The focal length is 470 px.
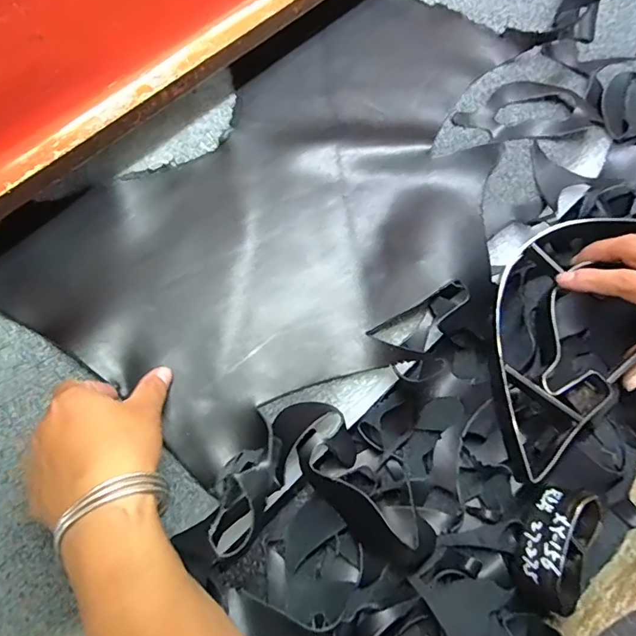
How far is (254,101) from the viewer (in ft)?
1.498

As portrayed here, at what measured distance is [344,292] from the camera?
0.406 meters

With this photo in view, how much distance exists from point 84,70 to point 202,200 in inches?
5.43

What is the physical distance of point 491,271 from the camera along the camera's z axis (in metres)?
0.424

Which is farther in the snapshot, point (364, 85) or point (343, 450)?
point (364, 85)

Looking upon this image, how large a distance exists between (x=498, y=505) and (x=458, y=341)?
4.90 inches

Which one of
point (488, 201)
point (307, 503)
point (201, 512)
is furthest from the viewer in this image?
point (488, 201)

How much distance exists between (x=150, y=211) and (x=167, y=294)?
0.081 metres

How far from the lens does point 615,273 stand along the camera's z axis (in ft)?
1.188

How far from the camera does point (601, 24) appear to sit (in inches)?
20.81

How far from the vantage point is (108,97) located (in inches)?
14.25

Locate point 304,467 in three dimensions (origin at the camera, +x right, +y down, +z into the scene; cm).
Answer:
(-1.2, 10.9, 36.3)

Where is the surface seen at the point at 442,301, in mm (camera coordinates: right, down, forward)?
(102, -16, 405)

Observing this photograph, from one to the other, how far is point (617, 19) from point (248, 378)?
57.0cm

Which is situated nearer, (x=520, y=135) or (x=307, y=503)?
(x=307, y=503)

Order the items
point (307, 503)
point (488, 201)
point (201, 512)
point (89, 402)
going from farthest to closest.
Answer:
point (488, 201)
point (307, 503)
point (201, 512)
point (89, 402)

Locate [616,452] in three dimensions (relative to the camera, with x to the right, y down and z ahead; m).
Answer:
(0.229, 0.101, 0.403)

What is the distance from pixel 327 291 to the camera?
406 mm

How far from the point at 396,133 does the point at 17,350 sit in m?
0.394

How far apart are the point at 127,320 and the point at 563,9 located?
55.2cm

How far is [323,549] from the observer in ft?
1.238

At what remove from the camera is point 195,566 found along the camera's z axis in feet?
1.101

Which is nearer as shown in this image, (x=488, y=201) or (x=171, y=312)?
(x=171, y=312)
